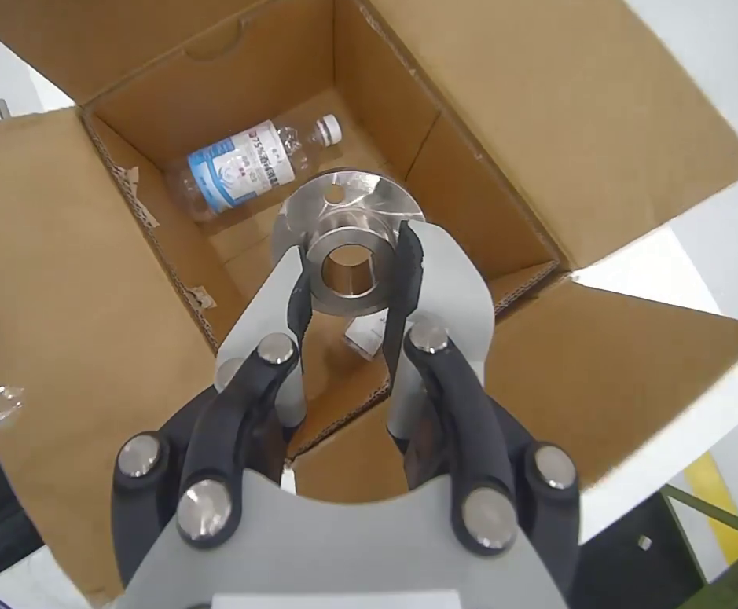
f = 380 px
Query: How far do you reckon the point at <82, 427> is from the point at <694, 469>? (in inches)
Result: roughly 59.9 in
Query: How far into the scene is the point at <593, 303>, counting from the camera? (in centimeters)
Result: roughly 22.7 cm
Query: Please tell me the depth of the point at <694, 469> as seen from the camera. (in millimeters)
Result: roughly 1137 mm
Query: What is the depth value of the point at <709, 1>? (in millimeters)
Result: roughly 1169 mm
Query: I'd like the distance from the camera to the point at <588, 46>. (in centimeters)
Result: roughly 21.8 cm
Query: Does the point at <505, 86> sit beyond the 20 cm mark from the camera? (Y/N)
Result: Y
